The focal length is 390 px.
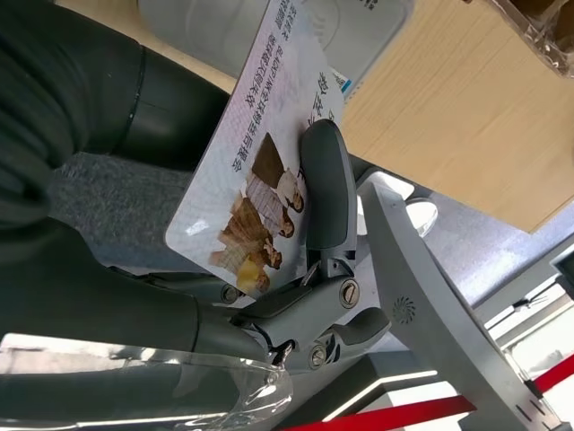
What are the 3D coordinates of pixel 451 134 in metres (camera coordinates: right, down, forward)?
(0.153, -0.076, 0.348)

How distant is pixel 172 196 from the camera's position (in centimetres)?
130.9

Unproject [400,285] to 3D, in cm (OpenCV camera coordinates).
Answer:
(39.3, 24.3, 130.1)

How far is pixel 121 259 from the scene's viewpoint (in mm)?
1443

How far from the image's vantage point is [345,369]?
10.475ft

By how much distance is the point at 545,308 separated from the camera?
3236 millimetres

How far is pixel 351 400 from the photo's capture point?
10.062 feet

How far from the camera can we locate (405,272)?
129.5cm

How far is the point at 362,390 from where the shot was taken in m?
3.02

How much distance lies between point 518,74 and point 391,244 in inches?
42.77

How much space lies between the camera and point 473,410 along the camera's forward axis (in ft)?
3.40

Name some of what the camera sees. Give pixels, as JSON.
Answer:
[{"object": "ID card", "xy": [249, 170]}, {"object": "light grey card reader", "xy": [200, 28]}]

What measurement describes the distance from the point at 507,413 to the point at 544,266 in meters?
2.49

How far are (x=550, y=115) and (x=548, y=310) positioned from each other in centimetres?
363.0
